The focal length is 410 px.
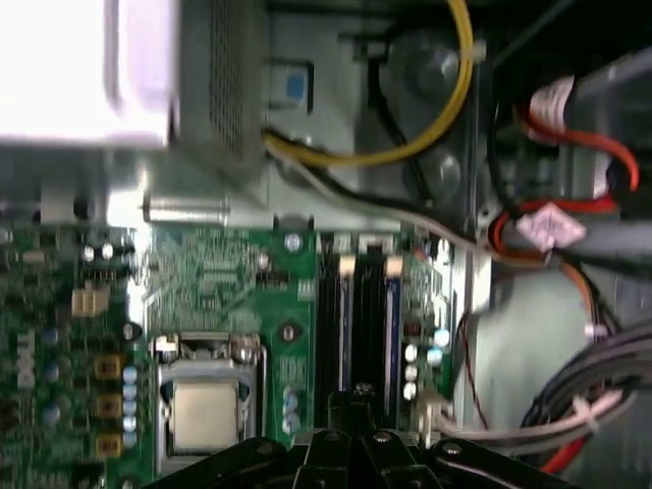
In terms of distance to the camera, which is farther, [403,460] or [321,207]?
[321,207]

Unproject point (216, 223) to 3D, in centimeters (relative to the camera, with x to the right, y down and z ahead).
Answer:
(-5.2, -1.3, 19.5)

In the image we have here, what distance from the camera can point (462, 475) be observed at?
0.09 m

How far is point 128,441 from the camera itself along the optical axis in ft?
0.60

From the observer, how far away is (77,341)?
18.7cm

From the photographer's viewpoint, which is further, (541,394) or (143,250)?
(143,250)

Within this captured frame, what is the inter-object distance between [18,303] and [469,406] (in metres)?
0.23

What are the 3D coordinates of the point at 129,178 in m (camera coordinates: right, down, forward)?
(-0.043, -0.016, 0.089)

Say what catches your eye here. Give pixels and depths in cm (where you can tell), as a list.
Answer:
- green motherboard (215, 276): 19.1 cm
- yellow cable (448, 113)
- silver processor socket (205, 409): 18.7 cm

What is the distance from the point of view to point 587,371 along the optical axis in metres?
0.15

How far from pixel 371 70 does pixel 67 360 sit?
202mm

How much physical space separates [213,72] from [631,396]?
0.17 metres

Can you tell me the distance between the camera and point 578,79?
0.444 ft

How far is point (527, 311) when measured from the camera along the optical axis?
0.22 m

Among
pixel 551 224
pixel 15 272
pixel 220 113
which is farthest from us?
pixel 15 272

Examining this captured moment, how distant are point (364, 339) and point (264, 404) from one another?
57mm

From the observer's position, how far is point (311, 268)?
0.19 metres

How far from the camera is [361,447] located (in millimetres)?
102
